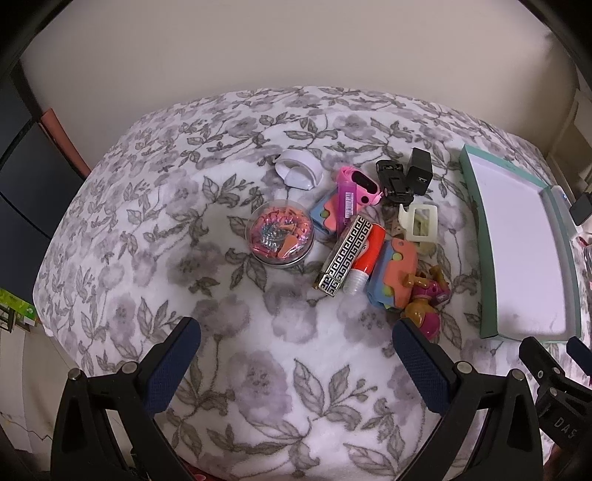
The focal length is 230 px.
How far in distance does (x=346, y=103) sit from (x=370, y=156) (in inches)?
7.14

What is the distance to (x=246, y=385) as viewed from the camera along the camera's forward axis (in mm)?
183

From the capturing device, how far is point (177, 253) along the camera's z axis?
0.845 feet

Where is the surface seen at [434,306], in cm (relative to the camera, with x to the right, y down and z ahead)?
(12.9, 4.9, 17.9)

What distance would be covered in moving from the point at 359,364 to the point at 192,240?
0.234 metres

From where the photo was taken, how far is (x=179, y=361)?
8.1 cm

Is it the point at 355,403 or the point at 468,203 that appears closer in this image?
the point at 355,403

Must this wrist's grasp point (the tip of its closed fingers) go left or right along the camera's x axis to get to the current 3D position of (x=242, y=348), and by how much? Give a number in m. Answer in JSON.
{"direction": "left", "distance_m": 0.049}

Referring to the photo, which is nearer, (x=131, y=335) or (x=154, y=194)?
(x=131, y=335)

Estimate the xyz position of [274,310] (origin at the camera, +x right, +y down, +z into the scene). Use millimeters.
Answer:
(-19, 54, 214)

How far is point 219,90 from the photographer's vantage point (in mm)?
485

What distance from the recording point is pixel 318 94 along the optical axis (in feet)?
1.315

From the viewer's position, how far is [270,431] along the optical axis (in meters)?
0.159

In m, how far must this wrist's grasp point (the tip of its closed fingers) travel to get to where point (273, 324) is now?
0.085

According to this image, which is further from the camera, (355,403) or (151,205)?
(151,205)

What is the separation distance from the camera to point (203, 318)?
0.217 m

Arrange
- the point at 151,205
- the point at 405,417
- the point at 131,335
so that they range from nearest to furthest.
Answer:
the point at 405,417 → the point at 131,335 → the point at 151,205

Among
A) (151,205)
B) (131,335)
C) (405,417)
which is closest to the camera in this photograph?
(405,417)

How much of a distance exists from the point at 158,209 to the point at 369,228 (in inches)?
11.74

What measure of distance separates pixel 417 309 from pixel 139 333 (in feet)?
0.969

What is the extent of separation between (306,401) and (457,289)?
19.0cm

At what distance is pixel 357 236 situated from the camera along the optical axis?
0.205 meters

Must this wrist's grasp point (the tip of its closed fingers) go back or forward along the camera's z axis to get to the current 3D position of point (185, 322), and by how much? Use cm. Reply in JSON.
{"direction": "back", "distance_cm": 3.4}

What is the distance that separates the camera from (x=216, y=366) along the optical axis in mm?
193

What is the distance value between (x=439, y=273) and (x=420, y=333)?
0.425ft

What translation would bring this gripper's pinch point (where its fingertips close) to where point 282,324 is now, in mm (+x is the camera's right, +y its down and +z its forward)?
(-12, 31, 77)

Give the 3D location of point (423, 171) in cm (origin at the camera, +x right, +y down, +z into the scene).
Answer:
(15.2, -9.7, 22.5)
